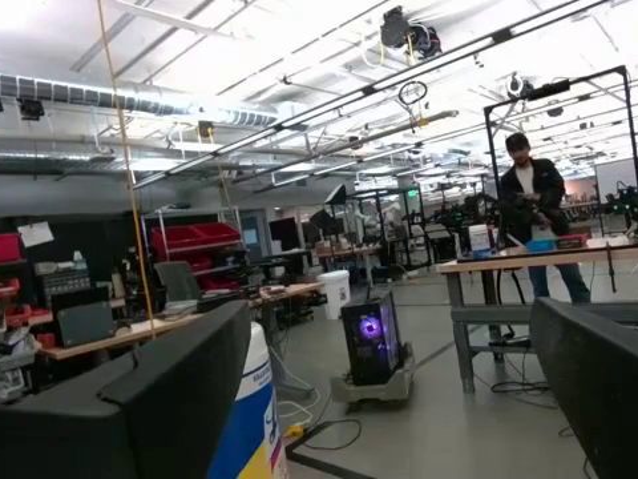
Query: depth from camera for the spot at (x=356, y=188)
In metres, please. Leave out the unit.
Result: 5.02
Query: Of the spot at (x=455, y=430) and the spot at (x=120, y=39), which sits deeper in the scene?
Result: spot at (x=120, y=39)
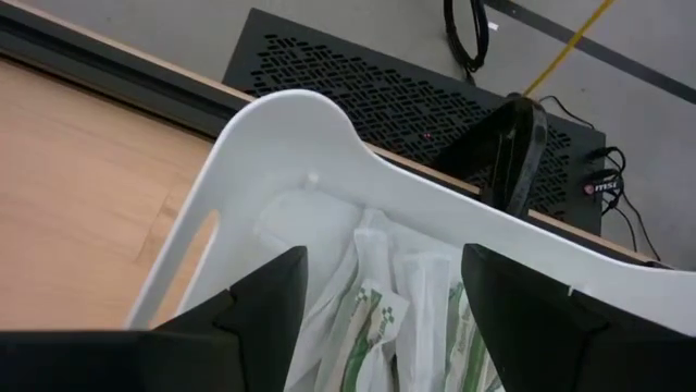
Query: depth from camera for the spot at (x=414, y=59)
In metres, please. Leave out the unit.
Result: 1.12
Query: Of the spot at (x=658, y=271) and the spot at (x=33, y=40), which sits deeper in the scene?
Result: spot at (x=33, y=40)
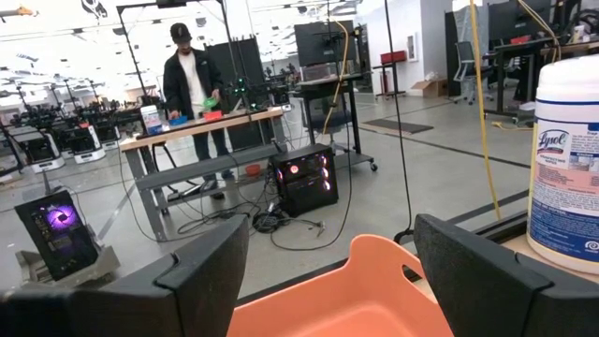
Query: depth from camera for the spot at (x=459, y=53)
In metres, please. Leave out the unit.
Result: 4.33
Query: Of the spot at (x=197, y=83) and the spot at (x=36, y=271), which sits deeper in the scene?
Result: spot at (x=197, y=83)
